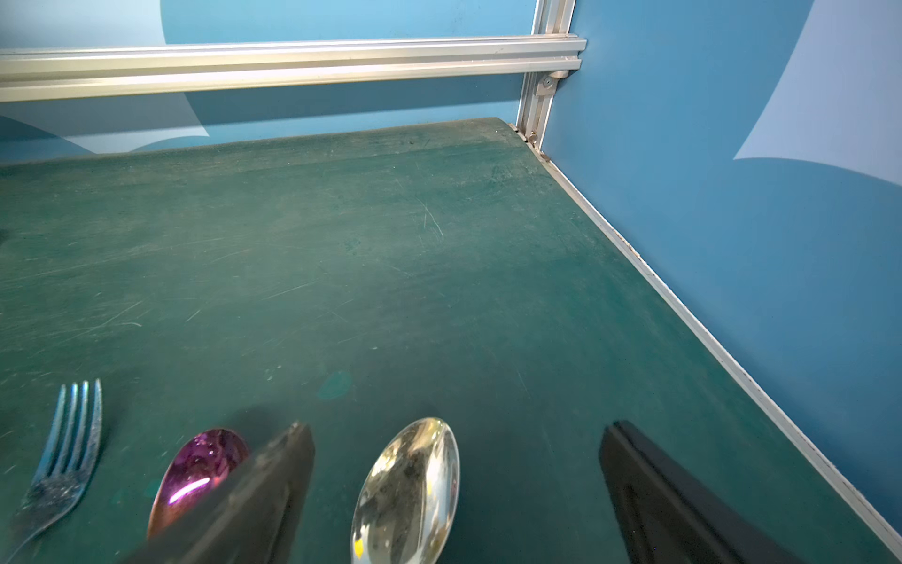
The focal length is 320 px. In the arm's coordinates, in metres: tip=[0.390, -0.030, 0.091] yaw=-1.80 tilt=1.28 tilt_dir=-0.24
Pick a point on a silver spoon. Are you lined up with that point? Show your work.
Silver spoon: pixel (405, 508)
Going straight down, the gripper lands at: (453, 517)
Gap right in the picture ≈ -0.021 m
Gap up in the picture ≈ 0.002 m
Picture right, in the arm's axes = (cos(yaw), sin(yaw)) = (cos(-1.80), sin(-1.80)) = (-0.227, -0.974)
Picture up, in the arm's axes = (-sin(yaw), cos(yaw)) = (0.974, -0.227)
Move = gap right × picture right + gap up × picture up = -0.021 × (-0.227, -0.974) + 0.002 × (0.974, -0.227) = (0.007, 0.020) m
Goal = tip + move = (0.390, -0.030) + (0.007, 0.020) = (0.397, -0.010) m
Length of the move = √(0.007² + 0.020²) = 0.021 m
Lined up (within 0.02 m)? 0.021 ≥ 0.02, so no
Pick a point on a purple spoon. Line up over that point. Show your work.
Purple spoon: pixel (211, 455)
Going straight down, the gripper lands at: (453, 517)
Gap right in the picture ≈ -0.116 m
Gap up in the picture ≈ 0.020 m
Picture right, in the arm's axes = (cos(yaw), sin(yaw)) = (cos(-1.80), sin(-1.80)) = (-0.227, -0.974)
Picture up, in the arm's axes = (-sin(yaw), cos(yaw)) = (0.974, -0.227)
Move = gap right × picture right + gap up × picture up = -0.116 × (-0.227, -0.974) + 0.020 × (0.974, -0.227) = (0.046, 0.108) m
Goal = tip + move = (0.390, -0.030) + (0.046, 0.108) = (0.436, 0.078) m
Length of the move = √(0.046² + 0.108²) = 0.117 m
Lined up before the move (within 0.02 m)? 0.117 ≥ 0.02, so no
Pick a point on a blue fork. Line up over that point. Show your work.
Blue fork: pixel (80, 455)
Going straight down, the gripper lands at: (453, 517)
Gap right in the picture ≈ -0.186 m
Gap up in the picture ≈ 0.022 m
Picture right, in the arm's axes = (cos(yaw), sin(yaw)) = (cos(-1.80), sin(-1.80)) = (-0.227, -0.974)
Picture up, in the arm's axes = (-sin(yaw), cos(yaw)) = (0.974, -0.227)
Move = gap right × picture right + gap up × picture up = -0.186 × (-0.227, -0.974) + 0.022 × (0.974, -0.227) = (0.064, 0.176) m
Goal = tip + move = (0.390, -0.030) + (0.064, 0.176) = (0.454, 0.146) m
Length of the move = √(0.064² + 0.176²) = 0.187 m
Lined up before the move (within 0.02 m)? 0.187 ≥ 0.02, so no
